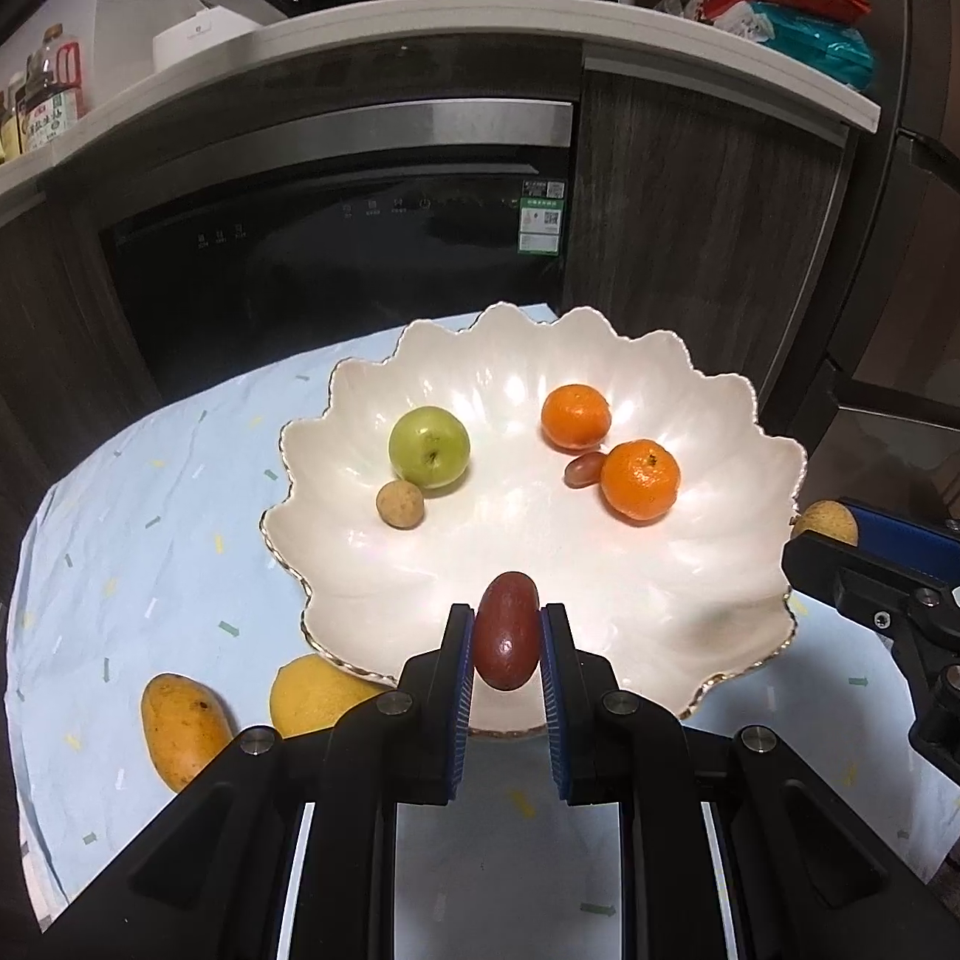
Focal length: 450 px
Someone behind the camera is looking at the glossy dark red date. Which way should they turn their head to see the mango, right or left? Left
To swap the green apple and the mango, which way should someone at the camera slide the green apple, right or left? Left
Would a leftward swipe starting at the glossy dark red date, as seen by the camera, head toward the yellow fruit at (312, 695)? Yes
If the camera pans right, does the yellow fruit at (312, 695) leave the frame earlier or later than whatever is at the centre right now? Earlier
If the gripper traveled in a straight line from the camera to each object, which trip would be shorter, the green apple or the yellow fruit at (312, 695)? The yellow fruit
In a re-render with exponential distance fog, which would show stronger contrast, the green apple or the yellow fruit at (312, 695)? The yellow fruit
